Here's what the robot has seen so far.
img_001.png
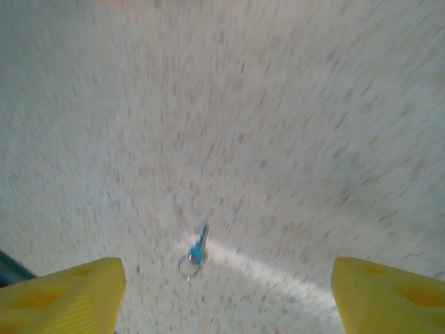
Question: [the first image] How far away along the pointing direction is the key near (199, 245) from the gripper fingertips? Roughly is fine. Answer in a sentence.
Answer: Projected onto the approach axis, the distance from the fingertips to the key near (199, 245) comes to 9 cm.

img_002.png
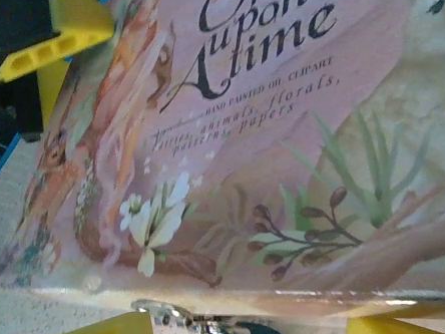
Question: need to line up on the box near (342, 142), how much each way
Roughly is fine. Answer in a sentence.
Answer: In its own frame, the gripper should go toward the box near (342, 142) by 2 cm right and 4 cm up.

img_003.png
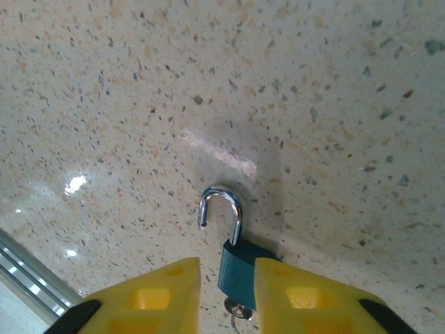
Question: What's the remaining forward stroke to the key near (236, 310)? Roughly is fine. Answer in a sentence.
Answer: The forward distance from the fingertips along the approach axis to the key near (236, 310) is 2 cm.

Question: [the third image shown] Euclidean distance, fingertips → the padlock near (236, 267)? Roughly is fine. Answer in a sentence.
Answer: Distance from the claw tips to the padlock near (236, 267) is estimated at 2 cm.

